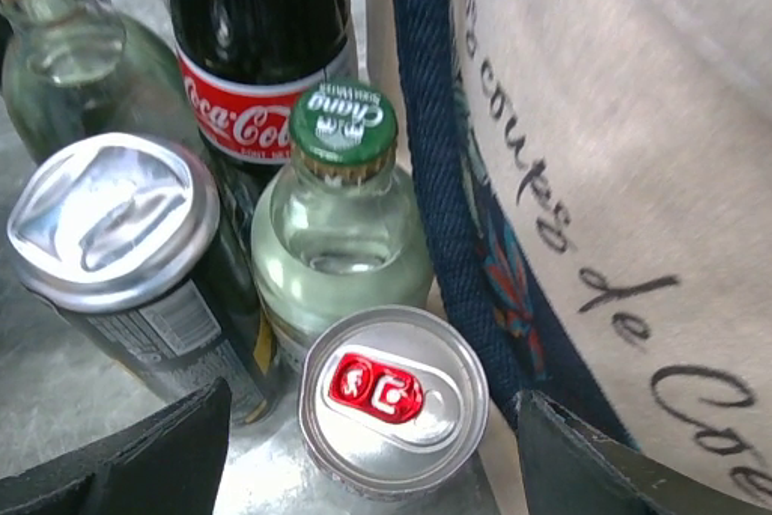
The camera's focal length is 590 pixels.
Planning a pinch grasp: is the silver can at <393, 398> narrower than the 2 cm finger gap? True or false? false
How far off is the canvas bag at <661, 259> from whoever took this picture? approx. 10.1 cm
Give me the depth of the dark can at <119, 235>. approx. 15.0 cm
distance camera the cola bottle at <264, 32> approx. 16.4 cm
